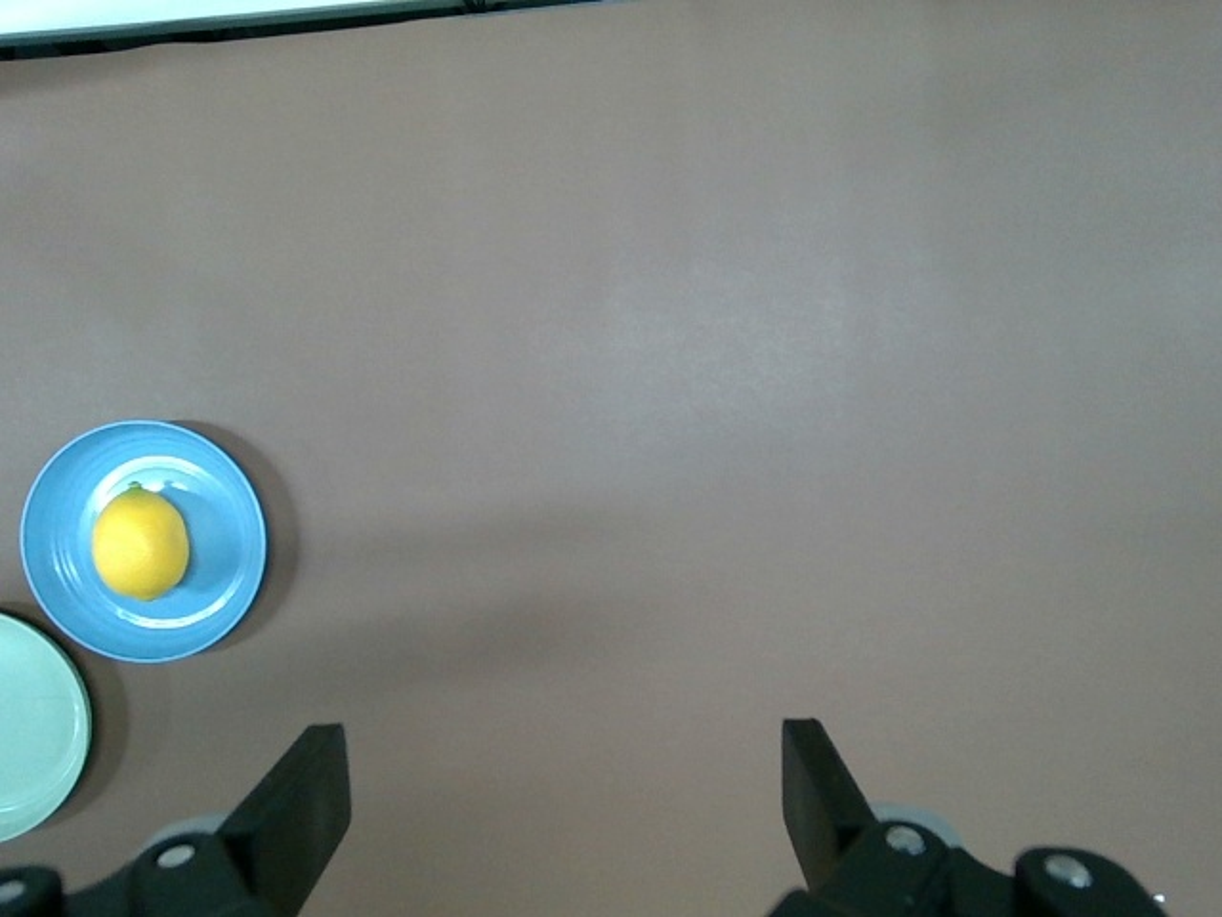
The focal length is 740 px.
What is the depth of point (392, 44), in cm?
59.5
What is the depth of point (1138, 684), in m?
0.622
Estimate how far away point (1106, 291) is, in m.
0.603
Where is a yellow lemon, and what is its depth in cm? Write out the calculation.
Position in the image: (144, 545)
Edges: (103, 508), (178, 583)
Apparent size = √((178 − 103)² + (583 − 508)²) = 106 px
Real size ≈ 8.0 cm
Distance from the camera = focal length × real size / apparent size = 740 × 8.0 / 106 = 55.8 cm
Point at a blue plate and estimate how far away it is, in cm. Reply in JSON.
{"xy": [224, 574], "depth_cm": 61.3}
